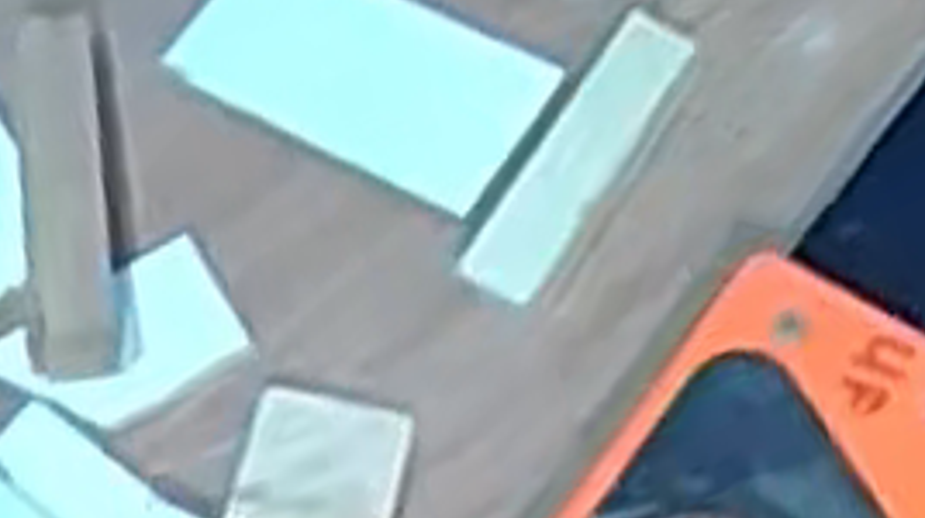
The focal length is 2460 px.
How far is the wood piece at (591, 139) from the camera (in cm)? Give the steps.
Edges: (671, 25), (484, 293)
Physical size ≈ 7.3 cm
Apparent size = √((671 − 484)² + (293 − 25)²) = 327 px
Depth = focal length × physical size / apparent size = 2460 × 7.3 / 327 = 54.9 cm
